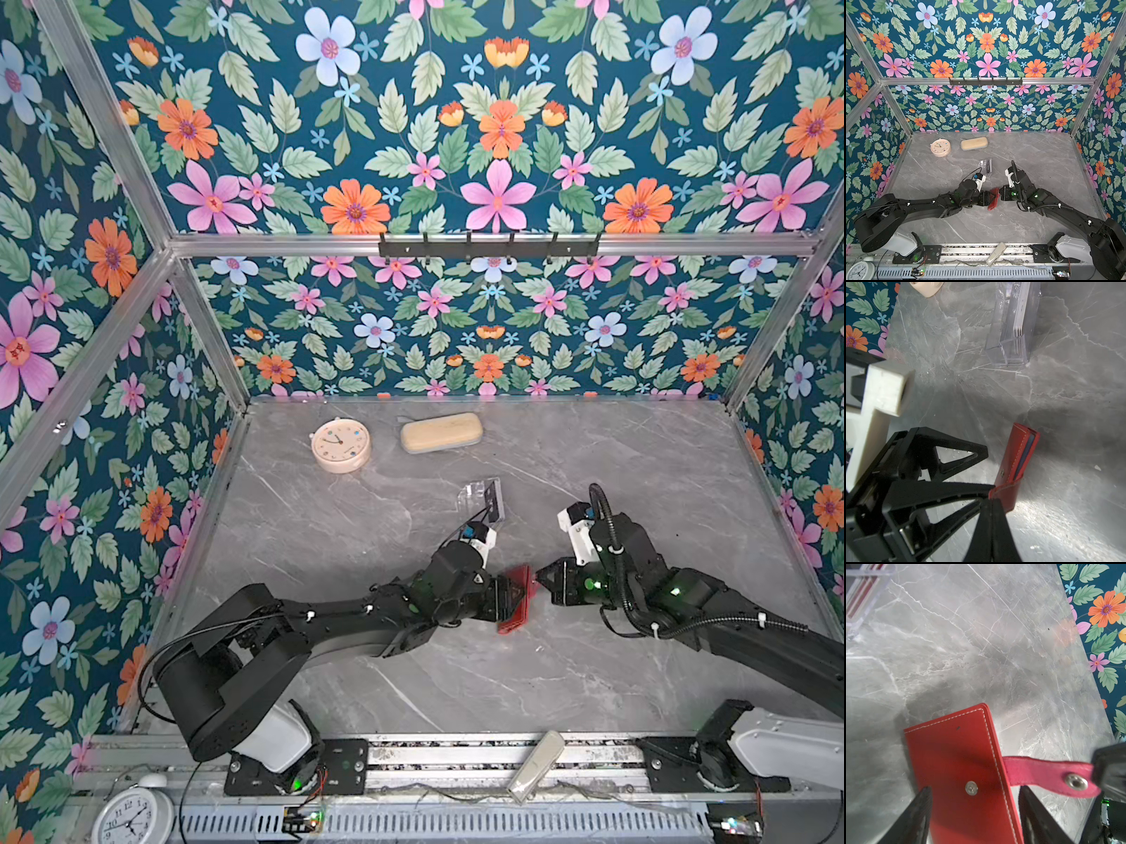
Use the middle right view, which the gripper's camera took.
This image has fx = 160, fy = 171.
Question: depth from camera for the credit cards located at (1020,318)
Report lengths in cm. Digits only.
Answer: 15.7

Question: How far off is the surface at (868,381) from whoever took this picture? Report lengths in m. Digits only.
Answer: 0.099

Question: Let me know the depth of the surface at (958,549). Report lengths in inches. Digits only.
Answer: 10.0

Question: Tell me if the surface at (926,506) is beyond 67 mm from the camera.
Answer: Yes

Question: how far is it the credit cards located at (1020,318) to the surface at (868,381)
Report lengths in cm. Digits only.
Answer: 14.3

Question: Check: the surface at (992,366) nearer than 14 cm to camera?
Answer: No

